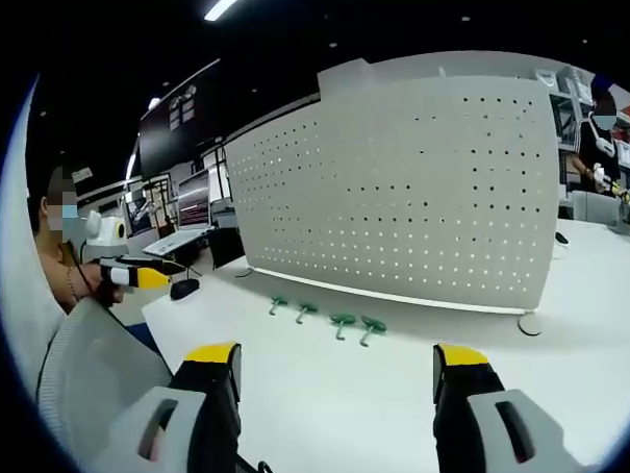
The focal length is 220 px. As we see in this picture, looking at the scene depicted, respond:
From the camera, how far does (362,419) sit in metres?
0.170

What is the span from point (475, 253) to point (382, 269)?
16.6 cm

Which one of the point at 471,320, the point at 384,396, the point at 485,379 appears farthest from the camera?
the point at 471,320

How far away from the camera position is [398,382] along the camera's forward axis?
20.7cm

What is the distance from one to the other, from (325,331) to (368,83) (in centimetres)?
302.3

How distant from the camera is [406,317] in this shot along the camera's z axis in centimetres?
32.6

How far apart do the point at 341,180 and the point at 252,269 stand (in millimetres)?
412

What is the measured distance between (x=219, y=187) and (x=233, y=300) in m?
5.081

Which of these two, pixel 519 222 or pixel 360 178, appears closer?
pixel 519 222

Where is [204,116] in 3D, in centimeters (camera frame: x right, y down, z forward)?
(-41.0, -43.7, 64.4)

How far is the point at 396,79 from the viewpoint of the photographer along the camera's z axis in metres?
2.169

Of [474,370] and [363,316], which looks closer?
[474,370]

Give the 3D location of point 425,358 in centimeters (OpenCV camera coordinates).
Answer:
(14.2, 16.1, 23.1)

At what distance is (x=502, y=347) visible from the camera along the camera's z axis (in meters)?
0.192

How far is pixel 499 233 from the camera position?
0.236m

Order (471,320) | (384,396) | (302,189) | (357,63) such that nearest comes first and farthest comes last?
1. (384,396)
2. (471,320)
3. (302,189)
4. (357,63)

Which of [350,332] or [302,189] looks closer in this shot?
[350,332]

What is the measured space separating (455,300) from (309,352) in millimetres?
254

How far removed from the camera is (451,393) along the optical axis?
57 mm

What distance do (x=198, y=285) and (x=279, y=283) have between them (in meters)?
0.262

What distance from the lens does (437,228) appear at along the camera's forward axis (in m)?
0.297

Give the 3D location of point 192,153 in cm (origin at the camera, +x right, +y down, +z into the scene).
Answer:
(-48.5, -32.3, 72.1)

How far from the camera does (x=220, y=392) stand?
65mm
